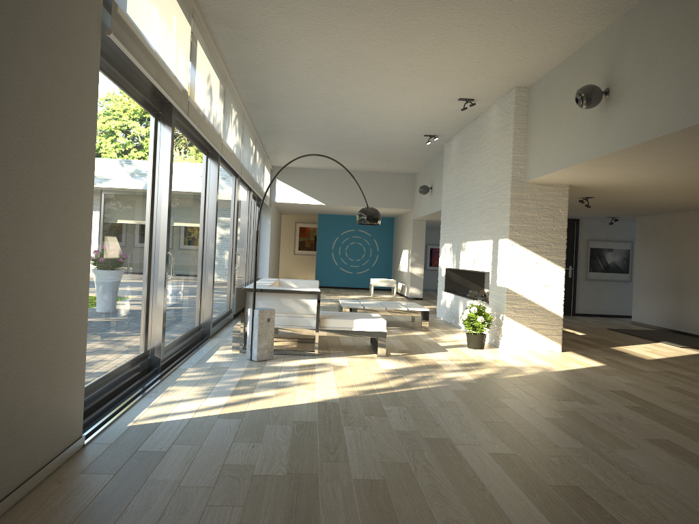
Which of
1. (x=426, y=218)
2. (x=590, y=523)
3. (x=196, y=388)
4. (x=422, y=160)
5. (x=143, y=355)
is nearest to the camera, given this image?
(x=590, y=523)

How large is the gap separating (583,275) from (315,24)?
8826 mm

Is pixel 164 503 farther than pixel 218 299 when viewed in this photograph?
No

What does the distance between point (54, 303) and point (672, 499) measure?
112 inches

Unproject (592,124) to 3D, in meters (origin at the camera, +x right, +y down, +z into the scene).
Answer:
(2.14, -1.14, 5.33)

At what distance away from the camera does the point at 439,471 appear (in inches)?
114

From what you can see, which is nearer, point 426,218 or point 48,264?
point 48,264

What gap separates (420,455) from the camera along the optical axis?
3.12 metres

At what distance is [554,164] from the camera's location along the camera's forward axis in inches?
242

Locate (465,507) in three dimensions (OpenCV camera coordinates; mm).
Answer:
(475, 1043, 2487)

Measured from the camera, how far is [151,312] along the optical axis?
195 inches

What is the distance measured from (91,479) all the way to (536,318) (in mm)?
5501

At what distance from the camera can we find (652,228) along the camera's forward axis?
34.4 ft

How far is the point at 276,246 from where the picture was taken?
17358 millimetres

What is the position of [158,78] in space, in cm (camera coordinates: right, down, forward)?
(-127, -117, 402)

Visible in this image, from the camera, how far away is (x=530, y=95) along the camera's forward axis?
694 cm

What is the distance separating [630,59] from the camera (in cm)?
473

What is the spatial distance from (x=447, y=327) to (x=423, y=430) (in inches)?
222

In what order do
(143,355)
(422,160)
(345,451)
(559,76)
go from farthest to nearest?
1. (422,160)
2. (559,76)
3. (143,355)
4. (345,451)

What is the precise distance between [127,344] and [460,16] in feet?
12.2

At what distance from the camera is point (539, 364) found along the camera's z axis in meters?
6.15

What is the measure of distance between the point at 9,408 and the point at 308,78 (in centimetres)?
553

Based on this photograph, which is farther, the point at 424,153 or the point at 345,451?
the point at 424,153
